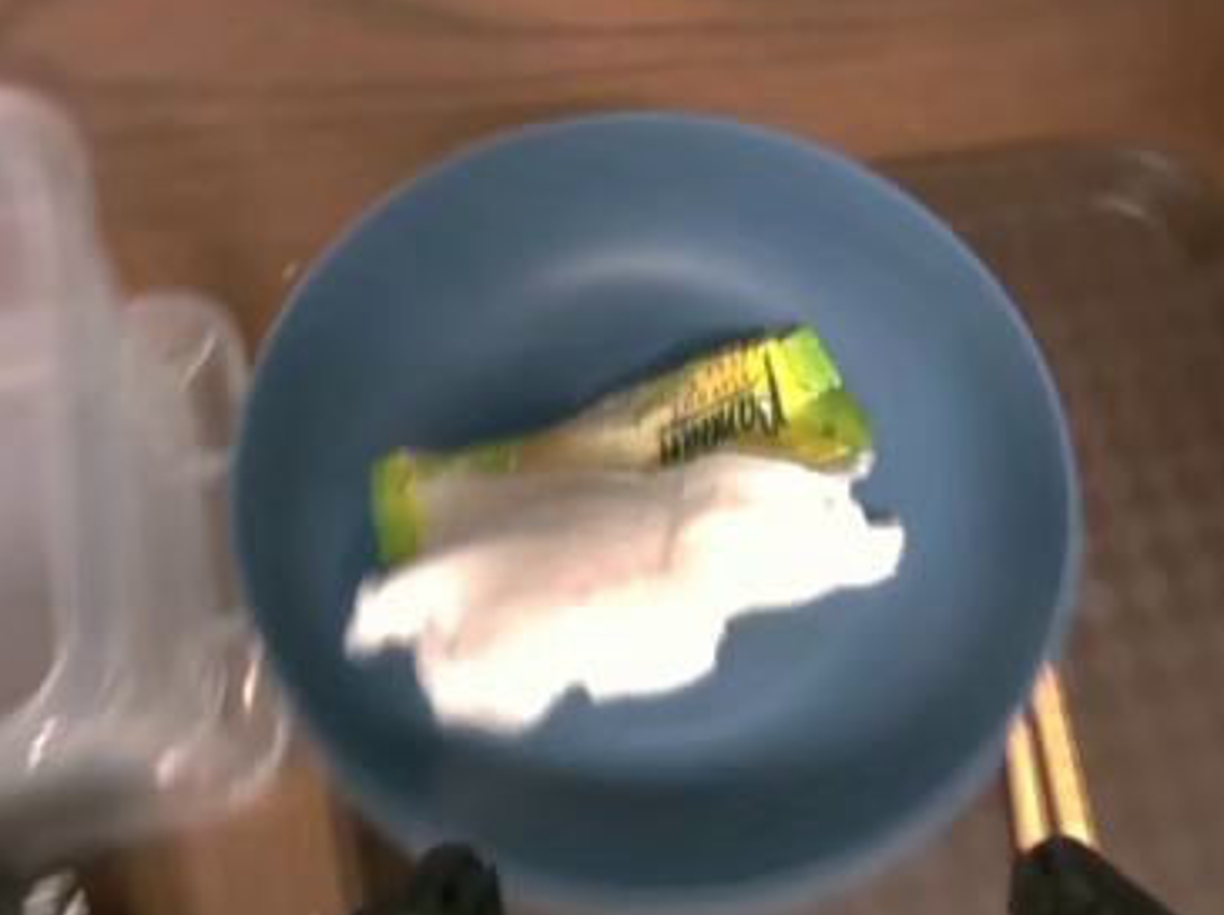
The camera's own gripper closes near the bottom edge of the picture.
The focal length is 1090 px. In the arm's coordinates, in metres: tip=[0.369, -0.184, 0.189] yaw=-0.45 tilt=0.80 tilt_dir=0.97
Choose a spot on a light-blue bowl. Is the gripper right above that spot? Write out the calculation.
Light-blue bowl: pixel (622, 239)
Where the gripper would land: (633, 895)
Offset right in the picture ≈ -0.009 m
Offset up in the picture ≈ 0.173 m
Picture right, in the arm's axes = (cos(yaw), sin(yaw)) = (cos(-0.45), sin(-0.45)) = (0.900, -0.435)
Picture up, in the arm's axes = (-sin(yaw), cos(yaw)) = (0.435, 0.900)
Move = offset right × picture right + offset up × picture up = -0.009 × (0.900, -0.435) + 0.173 × (0.435, 0.900) = (0.067, 0.160) m
New position = tip + move = (0.369, -0.184) + (0.067, 0.160) = (0.436, -0.024) m
Distance to move = √(0.067² + 0.160²) = 0.173 m
Lined up (within 0.02 m)? 0.173 ≥ 0.02, so no
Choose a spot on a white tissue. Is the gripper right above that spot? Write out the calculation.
White tissue: pixel (585, 574)
Where the gripper would land: (633, 895)
Offset right in the picture ≈ -0.014 m
Offset up in the picture ≈ 0.072 m
Picture right, in the arm's axes = (cos(yaw), sin(yaw)) = (cos(-0.45), sin(-0.45)) = (0.900, -0.435)
Picture up, in the arm's axes = (-sin(yaw), cos(yaw)) = (0.435, 0.900)
Move = offset right × picture right + offset up × picture up = -0.014 × (0.900, -0.435) + 0.072 × (0.435, 0.900) = (0.019, 0.071) m
New position = tip + move = (0.369, -0.184) + (0.019, 0.071) = (0.388, -0.113) m
Distance to move = √(0.019² + 0.071²) = 0.073 m
Lined up (within 0.02 m)? 0.073 ≥ 0.02, so no
